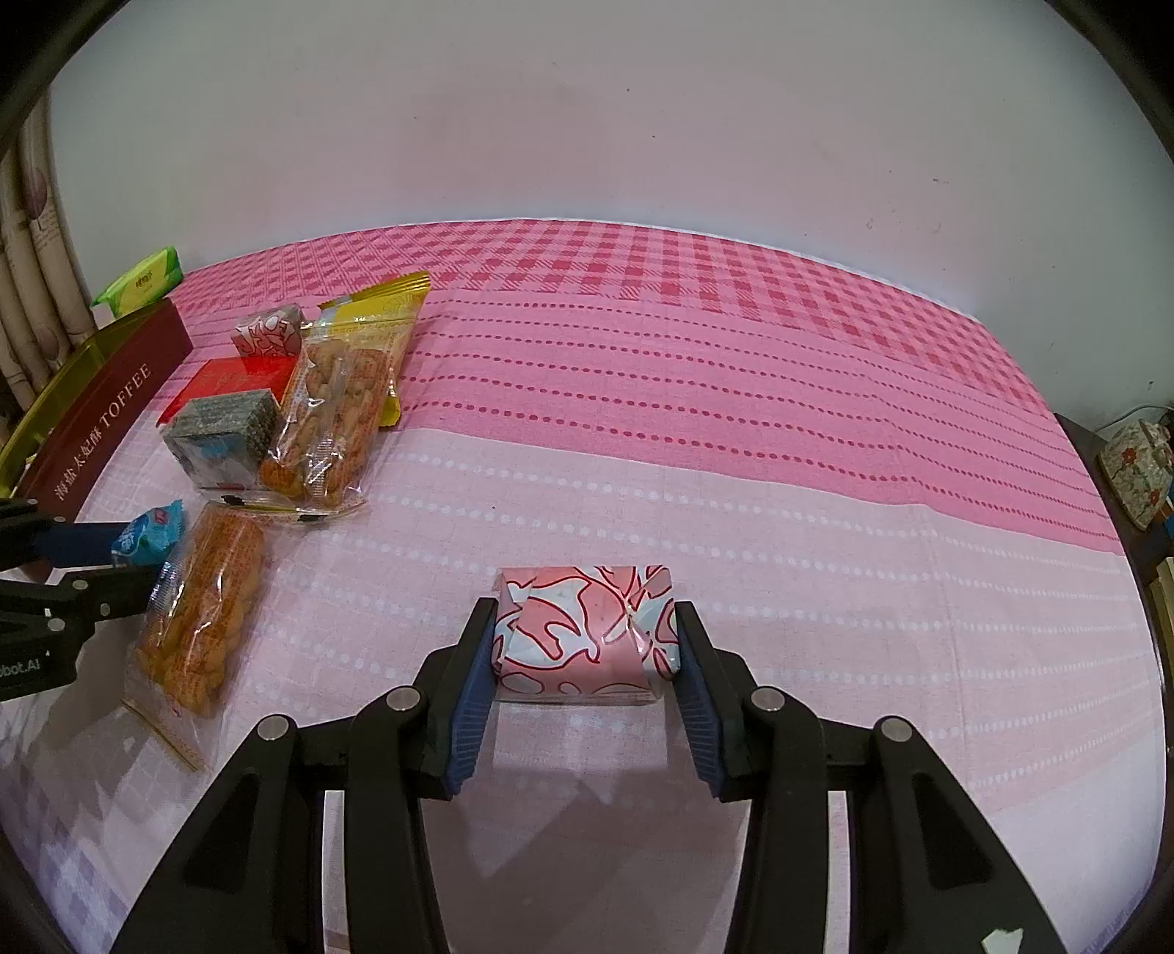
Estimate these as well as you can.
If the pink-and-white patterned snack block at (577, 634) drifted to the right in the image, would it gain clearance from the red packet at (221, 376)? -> yes
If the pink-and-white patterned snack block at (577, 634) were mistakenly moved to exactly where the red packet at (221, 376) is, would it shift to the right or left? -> left
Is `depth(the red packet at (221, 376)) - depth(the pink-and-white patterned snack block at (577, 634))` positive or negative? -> positive
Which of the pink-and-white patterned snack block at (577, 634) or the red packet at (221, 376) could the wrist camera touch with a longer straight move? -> the red packet
